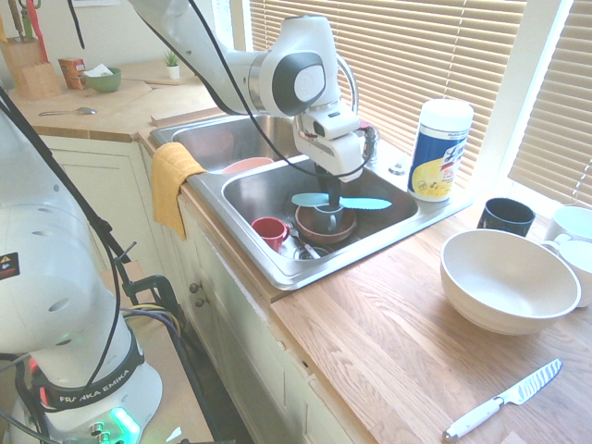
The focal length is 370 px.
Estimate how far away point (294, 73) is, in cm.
50.1
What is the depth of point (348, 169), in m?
0.605
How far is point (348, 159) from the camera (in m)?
0.598
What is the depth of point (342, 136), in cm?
58.7
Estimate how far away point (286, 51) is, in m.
0.511
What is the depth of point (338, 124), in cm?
58.2
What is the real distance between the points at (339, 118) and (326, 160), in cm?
8.8
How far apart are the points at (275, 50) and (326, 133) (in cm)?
14.4
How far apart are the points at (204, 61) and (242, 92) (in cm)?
6.7
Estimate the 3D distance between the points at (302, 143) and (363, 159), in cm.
16.6
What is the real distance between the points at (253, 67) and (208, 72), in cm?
7.3
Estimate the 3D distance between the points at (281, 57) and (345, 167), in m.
0.196
